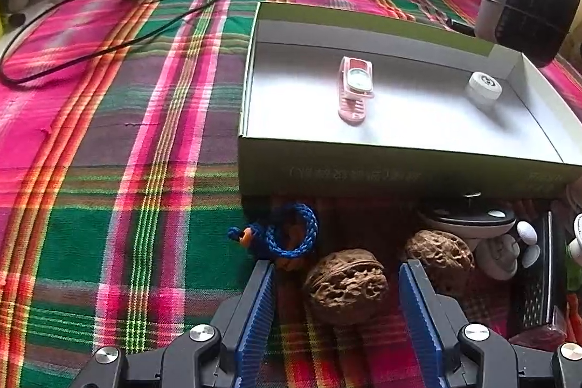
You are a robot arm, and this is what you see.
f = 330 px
In reality, the walnut near (345, 288) is 1.1 in wide.
Comparing the shallow green-rimmed box near (345, 161) with the pink clip near (354, 76), the nearer to the camera is the shallow green-rimmed box.
As the crow flies, the shallow green-rimmed box near (345, 161) to the pink clip near (354, 76) is 2.9 in.
